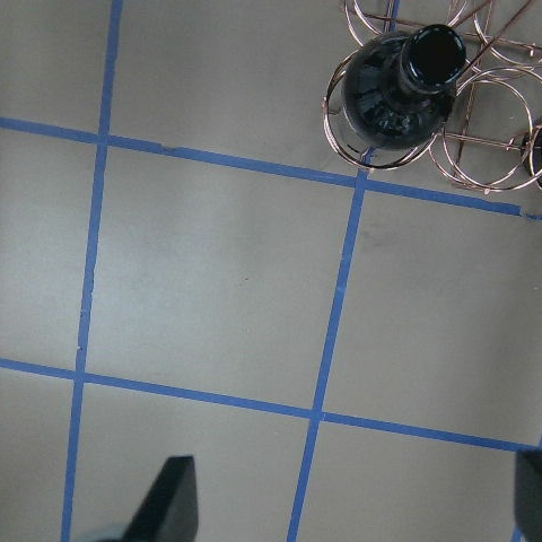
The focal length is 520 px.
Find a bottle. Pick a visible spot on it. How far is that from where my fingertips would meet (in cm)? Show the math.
Where the fingertips would meet: pixel (352, 463), depth: about 16.0 cm
Bottle: pixel (429, 62), depth: about 23.0 cm
Ahead = object depth - fingertip depth = 23.0 - 16.0 = 7.0 cm
Right of the fingertips: about 3.9 cm
Down from the fingertips: about -15.1 cm
Straight-line distance = sqrt(ahead^2 + right^2 + down^2) = sqrt(7.0^2 + 3.9^2 + (-15.1)^2) = 17.1 cm
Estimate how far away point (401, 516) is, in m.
0.554
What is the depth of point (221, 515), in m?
0.557
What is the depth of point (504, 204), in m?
0.489
